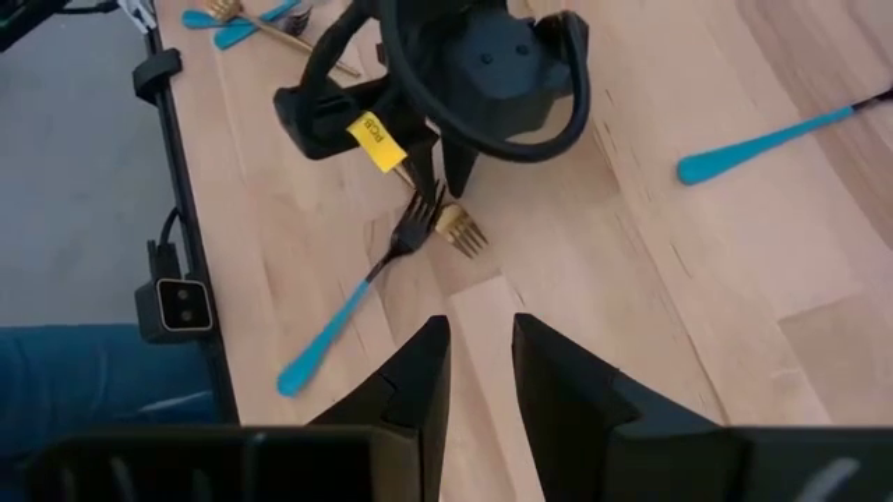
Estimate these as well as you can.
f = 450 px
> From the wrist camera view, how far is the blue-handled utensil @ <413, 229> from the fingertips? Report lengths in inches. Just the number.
9.0
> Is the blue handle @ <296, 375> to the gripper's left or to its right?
left
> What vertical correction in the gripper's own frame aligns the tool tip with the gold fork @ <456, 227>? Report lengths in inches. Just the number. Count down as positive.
+1.7
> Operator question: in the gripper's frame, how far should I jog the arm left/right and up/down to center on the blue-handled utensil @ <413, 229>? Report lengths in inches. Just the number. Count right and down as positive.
(-1.3, +1.8)
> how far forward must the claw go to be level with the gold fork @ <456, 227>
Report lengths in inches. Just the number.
8.5
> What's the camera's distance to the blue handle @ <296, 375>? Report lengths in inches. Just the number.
13.7
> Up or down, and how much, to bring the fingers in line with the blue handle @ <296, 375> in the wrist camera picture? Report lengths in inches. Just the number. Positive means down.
+6.1
